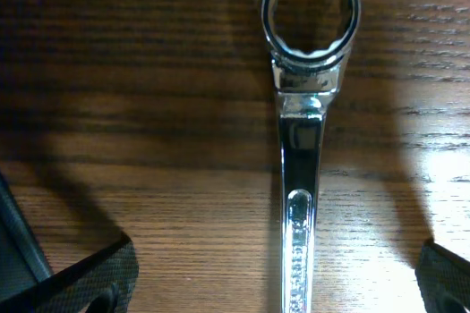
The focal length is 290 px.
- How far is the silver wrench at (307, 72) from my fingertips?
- 2.4 inches
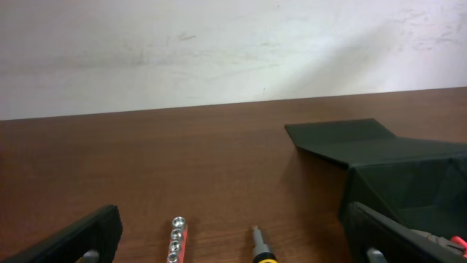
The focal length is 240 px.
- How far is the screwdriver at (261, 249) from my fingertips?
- 6.8 inches
